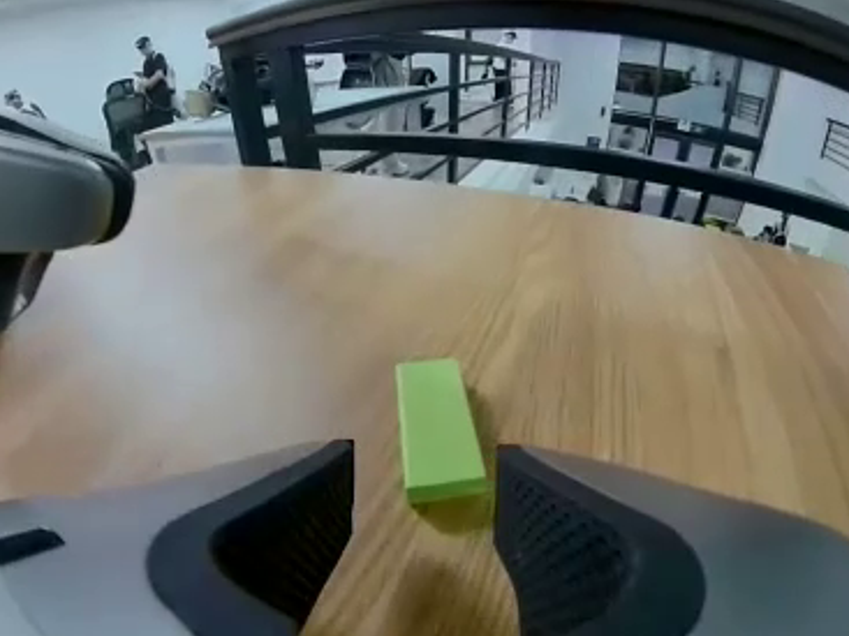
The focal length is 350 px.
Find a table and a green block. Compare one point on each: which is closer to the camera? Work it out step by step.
Table: pixel (690, 348), depth ≈ 17.8 cm
Green block: pixel (438, 426), depth ≈ 13.1 cm
Compare the depths: 13.1 < 17.8
Answer: green block
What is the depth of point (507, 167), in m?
2.765
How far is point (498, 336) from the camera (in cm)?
19.5
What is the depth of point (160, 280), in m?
0.250
